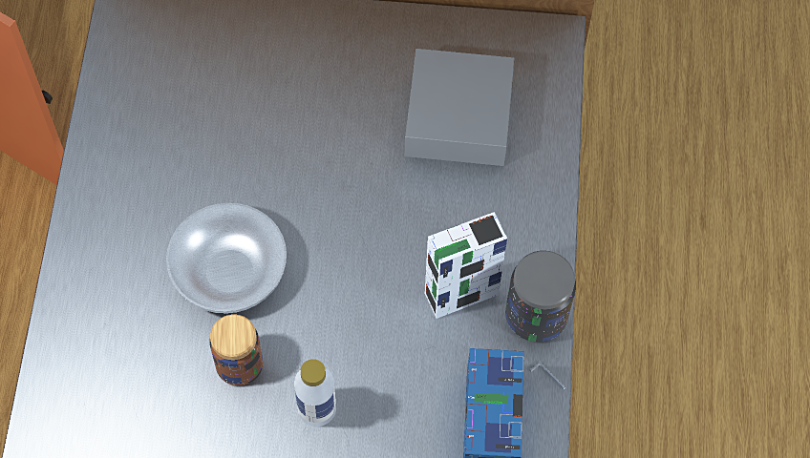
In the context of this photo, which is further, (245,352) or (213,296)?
(213,296)

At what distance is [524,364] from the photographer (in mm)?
2034

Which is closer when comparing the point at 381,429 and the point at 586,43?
the point at 381,429

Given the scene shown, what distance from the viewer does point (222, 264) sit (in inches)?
82.17

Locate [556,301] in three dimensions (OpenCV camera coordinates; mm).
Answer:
(185, 90, 1946)

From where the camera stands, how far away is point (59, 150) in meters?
2.908

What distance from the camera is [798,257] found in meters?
3.025

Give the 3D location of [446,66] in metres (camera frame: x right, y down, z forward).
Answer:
(0.057, -0.222, 2.166)

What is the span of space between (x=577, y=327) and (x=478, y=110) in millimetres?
916

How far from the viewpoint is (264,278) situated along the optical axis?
207.4cm

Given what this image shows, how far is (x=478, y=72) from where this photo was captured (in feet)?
7.097

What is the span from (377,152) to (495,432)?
0.456 m

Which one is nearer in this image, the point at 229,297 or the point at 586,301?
the point at 229,297

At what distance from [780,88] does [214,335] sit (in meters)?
1.648

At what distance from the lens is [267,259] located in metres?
2.083

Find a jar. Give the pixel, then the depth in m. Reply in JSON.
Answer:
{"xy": [236, 349], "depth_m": 1.930}

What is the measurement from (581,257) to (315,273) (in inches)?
40.78

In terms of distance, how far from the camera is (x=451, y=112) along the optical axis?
7.003ft

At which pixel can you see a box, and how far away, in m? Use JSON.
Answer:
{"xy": [459, 107], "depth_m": 2.138}
